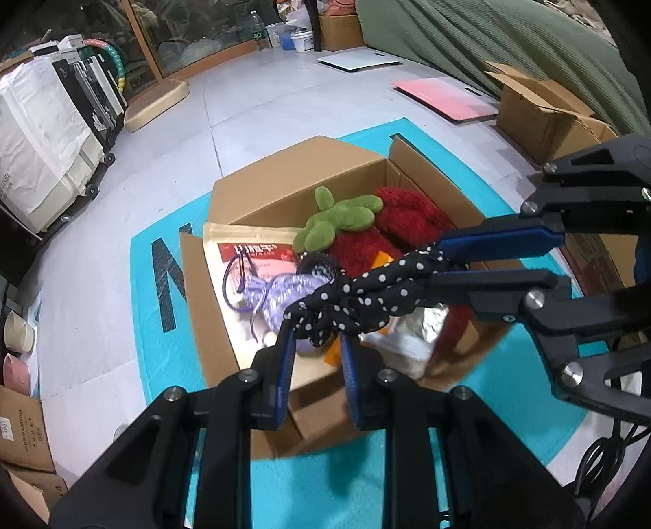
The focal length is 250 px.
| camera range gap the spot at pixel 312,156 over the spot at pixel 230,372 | 18.3 cm |
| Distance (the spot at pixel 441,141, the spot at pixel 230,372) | 53.4 cm |
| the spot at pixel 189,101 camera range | 87.0 cm |
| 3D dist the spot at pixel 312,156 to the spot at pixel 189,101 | 96.6 cm |
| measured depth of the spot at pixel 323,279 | 21.1 cm |
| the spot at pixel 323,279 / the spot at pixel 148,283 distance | 32.1 cm |
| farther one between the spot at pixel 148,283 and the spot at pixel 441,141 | The spot at pixel 441,141 |
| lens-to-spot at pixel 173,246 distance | 37.8 cm |
